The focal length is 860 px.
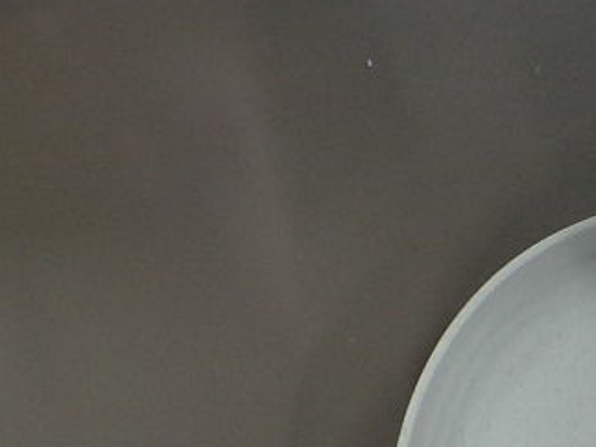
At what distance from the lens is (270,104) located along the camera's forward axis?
0.298 m

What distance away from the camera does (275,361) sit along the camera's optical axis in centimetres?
28.3

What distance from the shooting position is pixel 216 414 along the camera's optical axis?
0.277 metres

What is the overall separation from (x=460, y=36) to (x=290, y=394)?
13.9 centimetres

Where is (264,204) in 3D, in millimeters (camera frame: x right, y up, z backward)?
(-11, 7, -292)

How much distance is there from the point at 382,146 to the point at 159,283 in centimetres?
9.0

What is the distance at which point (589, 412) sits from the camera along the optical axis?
11.30 inches

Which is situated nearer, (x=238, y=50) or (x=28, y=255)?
(x=28, y=255)

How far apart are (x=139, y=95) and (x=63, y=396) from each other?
10.4 cm

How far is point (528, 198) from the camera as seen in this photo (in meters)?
0.303

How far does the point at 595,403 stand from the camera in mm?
288

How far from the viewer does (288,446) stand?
0.913ft

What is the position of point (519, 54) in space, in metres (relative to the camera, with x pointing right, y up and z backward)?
(0.078, 0.060, -0.312)

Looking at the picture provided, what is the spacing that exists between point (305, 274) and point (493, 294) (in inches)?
2.34

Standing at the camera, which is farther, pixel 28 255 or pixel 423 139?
pixel 423 139

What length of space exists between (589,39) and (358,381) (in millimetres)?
147

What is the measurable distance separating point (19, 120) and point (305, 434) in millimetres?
142

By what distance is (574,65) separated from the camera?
31.3 centimetres

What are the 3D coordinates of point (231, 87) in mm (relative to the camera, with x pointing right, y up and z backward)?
(-23, 48, -298)

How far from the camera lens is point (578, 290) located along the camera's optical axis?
289 millimetres
